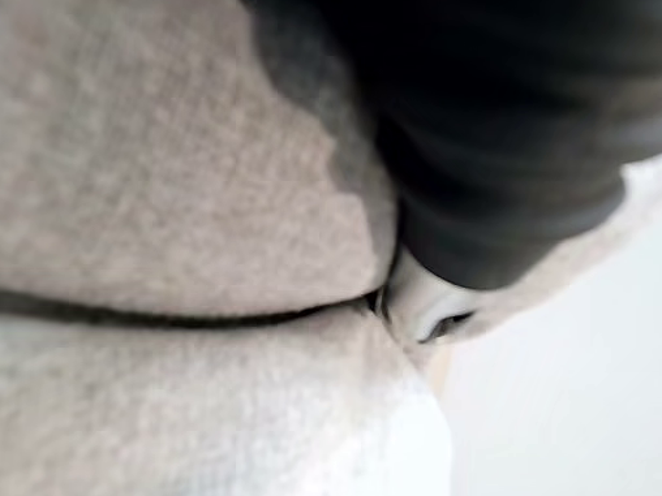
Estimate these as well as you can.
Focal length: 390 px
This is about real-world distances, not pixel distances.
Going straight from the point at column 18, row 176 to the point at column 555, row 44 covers 71 mm.
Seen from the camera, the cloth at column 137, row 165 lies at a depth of 56 mm.
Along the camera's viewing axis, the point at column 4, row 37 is 46 mm out.
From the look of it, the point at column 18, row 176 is 52 mm from the camera.
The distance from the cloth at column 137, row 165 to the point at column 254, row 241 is 21 mm.
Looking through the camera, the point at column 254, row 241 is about 68 mm away.
